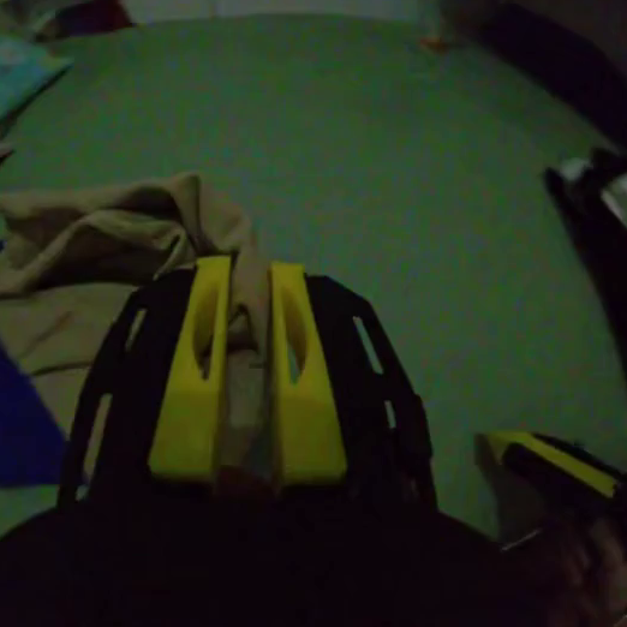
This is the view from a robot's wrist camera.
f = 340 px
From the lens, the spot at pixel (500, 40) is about 46 inches away.
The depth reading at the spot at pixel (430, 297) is 18 inches.
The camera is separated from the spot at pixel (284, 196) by 20 inches.
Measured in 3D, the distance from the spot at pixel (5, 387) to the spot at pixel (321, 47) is 47 inches.
